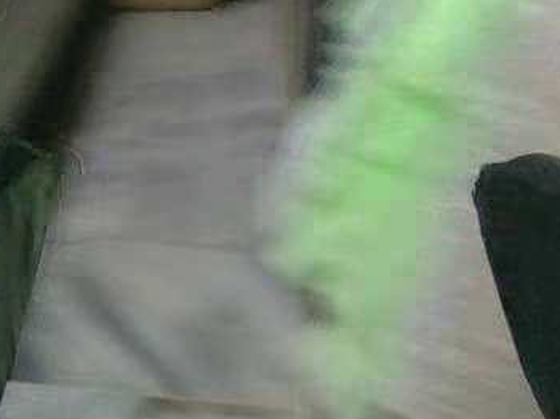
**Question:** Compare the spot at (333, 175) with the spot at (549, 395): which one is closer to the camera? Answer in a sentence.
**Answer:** Checking the spot at (333, 175) against the spot at (549, 395), the one with less depth is the spot at (549, 395).

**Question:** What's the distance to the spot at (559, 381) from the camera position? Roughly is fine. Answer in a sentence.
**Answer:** The picture puts the spot at (559, 381) at a depth of 88 mm.

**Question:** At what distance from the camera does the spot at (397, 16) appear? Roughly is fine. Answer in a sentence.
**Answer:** From where the picture was taken, the spot at (397, 16) is about 670 mm away.

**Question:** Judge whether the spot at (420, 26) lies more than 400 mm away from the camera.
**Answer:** yep

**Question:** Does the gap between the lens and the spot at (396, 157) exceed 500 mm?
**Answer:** yep

